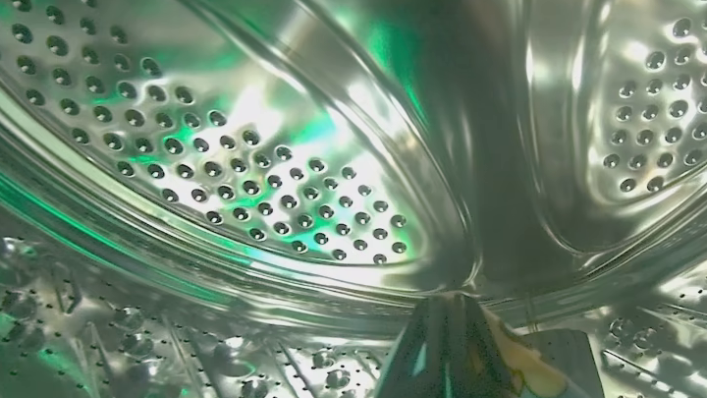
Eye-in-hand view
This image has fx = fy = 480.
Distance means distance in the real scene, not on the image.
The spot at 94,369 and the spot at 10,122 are 13.9 centimetres apart.
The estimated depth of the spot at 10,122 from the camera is 29.0 centimetres.
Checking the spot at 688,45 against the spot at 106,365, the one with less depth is the spot at 688,45.
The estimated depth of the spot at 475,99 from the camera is 24.4 centimetres.
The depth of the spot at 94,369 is 26.4 centimetres.
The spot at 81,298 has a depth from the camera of 28.4 centimetres.
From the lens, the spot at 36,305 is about 26.8 centimetres away.
